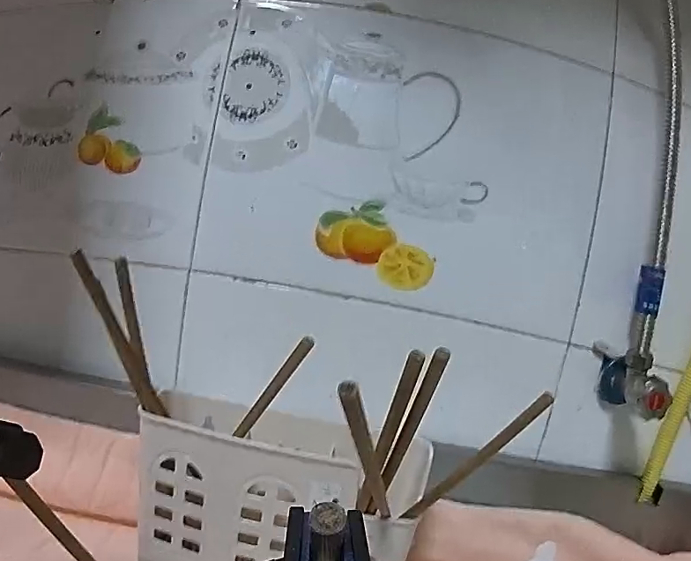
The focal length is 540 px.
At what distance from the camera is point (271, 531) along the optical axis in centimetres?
31.8

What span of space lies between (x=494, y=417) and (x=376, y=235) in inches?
7.36

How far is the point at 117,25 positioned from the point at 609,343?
1.733 ft

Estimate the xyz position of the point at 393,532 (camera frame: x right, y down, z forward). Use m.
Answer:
(0.032, 0.159, 0.318)

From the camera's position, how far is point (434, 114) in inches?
17.17

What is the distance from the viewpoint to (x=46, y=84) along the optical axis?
438 mm

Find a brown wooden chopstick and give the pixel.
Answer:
[73, 549]

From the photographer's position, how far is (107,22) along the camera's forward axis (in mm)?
434

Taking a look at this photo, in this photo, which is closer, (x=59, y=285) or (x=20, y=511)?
(x=20, y=511)

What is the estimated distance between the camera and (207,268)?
1.471 feet

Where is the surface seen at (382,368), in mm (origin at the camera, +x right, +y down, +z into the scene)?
(31, 73, 451)

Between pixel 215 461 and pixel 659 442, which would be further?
pixel 659 442

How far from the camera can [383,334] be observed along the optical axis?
1.473ft

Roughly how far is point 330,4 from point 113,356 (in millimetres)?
366

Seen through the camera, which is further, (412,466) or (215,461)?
(412,466)

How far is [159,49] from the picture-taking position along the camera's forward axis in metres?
0.436

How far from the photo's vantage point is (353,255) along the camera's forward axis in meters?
0.445

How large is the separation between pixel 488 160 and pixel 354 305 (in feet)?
0.545
